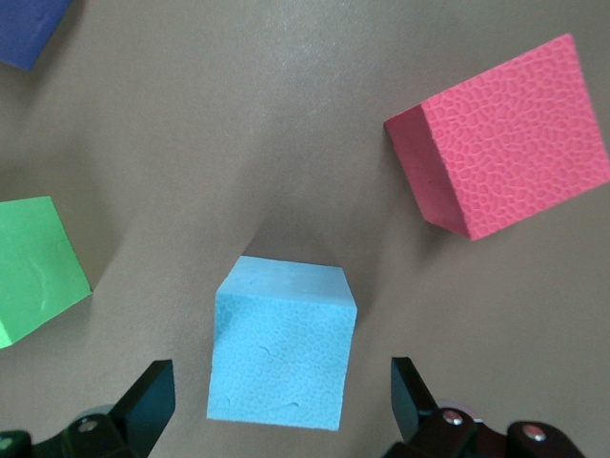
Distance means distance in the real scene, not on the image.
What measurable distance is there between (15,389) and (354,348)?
0.679 feet

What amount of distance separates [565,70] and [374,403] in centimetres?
19.8

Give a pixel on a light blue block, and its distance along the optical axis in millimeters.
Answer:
(280, 342), 152 millimeters

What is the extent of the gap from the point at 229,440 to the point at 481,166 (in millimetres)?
215

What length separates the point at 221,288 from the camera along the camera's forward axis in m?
0.152

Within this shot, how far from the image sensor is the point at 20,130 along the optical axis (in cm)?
19.6

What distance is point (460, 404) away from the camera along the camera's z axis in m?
0.228

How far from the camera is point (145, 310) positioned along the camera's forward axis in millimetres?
215

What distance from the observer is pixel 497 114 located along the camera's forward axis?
0.139 m

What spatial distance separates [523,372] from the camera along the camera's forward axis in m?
0.225

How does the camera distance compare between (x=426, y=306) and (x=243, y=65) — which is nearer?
(x=243, y=65)

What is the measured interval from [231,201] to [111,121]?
0.250ft

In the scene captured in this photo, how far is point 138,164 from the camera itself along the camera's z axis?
0.657ft

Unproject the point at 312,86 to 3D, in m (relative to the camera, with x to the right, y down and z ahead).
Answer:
(0.003, -0.076, 0.194)

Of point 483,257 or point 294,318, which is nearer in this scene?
point 294,318

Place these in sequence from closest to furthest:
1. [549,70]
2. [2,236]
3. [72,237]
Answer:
[549,70], [2,236], [72,237]

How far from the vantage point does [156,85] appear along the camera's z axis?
7.60 inches

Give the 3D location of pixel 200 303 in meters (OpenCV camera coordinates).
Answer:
(-0.062, 0.043, 0.215)
